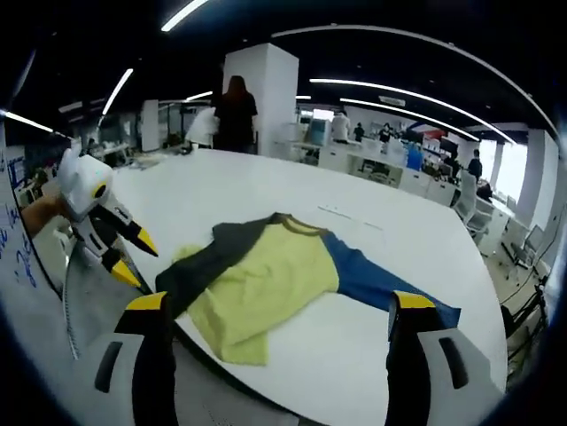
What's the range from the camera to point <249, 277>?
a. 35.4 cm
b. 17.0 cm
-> a
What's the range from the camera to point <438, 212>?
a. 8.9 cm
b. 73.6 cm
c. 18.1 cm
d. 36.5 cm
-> b
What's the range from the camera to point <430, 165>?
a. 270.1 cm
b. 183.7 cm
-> b
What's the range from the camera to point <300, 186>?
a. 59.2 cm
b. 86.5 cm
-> b
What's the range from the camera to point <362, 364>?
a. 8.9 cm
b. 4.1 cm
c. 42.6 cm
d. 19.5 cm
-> d
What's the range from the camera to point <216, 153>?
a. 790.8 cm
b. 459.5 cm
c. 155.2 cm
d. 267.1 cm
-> c
